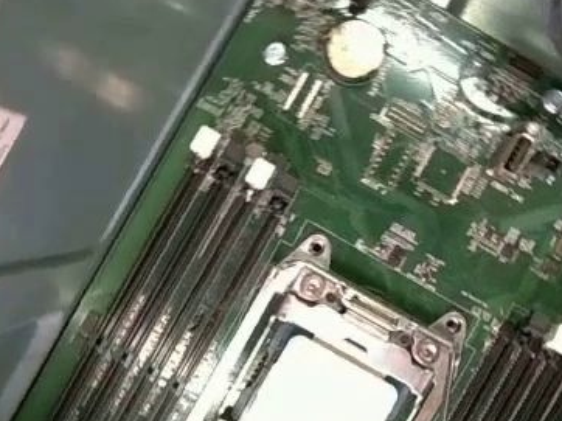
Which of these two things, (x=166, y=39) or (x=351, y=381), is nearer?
(x=166, y=39)

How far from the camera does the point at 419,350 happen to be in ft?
0.684

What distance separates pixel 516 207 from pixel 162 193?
0.413 ft

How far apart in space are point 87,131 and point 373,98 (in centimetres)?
10.6

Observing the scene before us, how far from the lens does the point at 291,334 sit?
0.212 meters

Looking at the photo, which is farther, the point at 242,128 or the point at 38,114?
the point at 242,128

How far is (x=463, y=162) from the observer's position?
217 mm

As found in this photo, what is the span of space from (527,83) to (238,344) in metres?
0.138

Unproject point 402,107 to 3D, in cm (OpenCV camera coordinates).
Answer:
(4.3, -3.6, 21.7)

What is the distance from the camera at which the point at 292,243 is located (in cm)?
21.7

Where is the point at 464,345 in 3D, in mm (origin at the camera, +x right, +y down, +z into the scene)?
(66, 48, 216)

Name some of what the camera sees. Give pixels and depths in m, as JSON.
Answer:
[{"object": "thin silver cpu cover", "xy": [354, 320], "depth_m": 0.211}]

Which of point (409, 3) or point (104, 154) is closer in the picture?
point (104, 154)

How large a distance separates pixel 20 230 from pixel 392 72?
0.135m

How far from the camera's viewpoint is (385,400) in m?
0.208

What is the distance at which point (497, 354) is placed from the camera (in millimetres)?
211

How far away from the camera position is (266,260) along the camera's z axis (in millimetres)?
217

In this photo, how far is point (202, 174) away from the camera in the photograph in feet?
0.695
